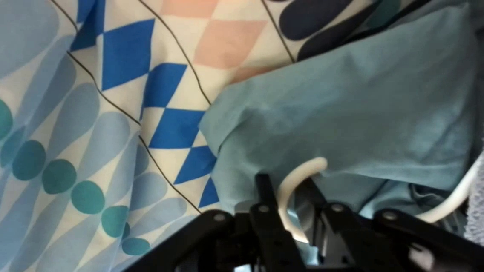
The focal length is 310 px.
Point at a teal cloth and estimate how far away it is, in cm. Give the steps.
Pixel: (366, 107)
Endpoints: (216, 188), (473, 94)
Apparent size = √((473 - 216)² + (188 - 94)²) = 274 px
Real size ≈ 13.4 cm
Depth = focal length · real size / apparent size = 310 · 13.4 / 274 = 15.2 cm
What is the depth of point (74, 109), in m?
0.143
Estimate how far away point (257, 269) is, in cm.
10.3
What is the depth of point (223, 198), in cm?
18.2
